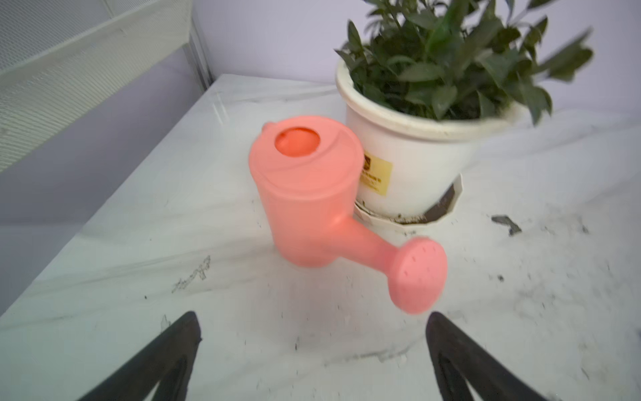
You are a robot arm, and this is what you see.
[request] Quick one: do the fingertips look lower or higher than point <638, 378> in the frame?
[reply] Higher.
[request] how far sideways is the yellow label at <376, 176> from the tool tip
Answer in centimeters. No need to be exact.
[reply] Right by 6 centimeters.
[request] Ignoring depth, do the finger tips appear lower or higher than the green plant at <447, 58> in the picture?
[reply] Lower.
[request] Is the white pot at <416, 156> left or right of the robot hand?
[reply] Right.
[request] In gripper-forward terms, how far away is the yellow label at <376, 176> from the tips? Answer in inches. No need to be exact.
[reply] 6 inches.
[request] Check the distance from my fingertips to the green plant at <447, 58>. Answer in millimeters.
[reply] 164 millimeters.
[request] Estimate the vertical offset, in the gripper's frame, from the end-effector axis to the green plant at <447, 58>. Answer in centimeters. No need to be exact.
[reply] Up by 10 centimeters.
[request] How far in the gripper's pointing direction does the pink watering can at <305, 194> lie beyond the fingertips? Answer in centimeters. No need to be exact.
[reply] 8 centimeters.
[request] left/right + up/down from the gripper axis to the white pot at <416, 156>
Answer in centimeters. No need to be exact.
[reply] Right by 9 centimeters, up by 3 centimeters.
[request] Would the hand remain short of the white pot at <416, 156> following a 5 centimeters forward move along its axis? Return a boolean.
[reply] True
